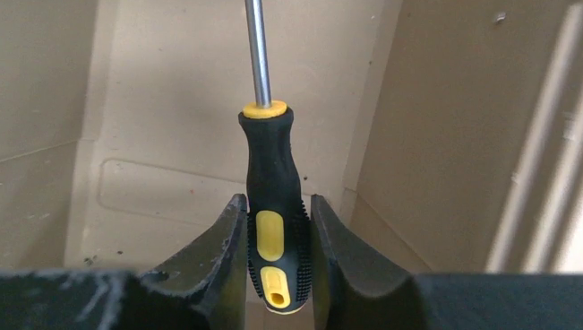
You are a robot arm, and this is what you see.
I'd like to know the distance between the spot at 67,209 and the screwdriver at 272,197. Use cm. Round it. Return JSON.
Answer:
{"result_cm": 19}
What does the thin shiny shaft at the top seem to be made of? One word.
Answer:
metal
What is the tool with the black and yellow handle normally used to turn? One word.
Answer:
screws
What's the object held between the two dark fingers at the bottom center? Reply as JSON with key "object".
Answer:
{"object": "screwdriver"}
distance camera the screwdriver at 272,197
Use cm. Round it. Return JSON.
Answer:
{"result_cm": 13}
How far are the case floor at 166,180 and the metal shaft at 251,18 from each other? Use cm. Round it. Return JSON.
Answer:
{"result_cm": 18}
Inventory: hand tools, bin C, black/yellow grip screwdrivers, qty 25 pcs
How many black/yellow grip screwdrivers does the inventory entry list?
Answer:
25 pcs
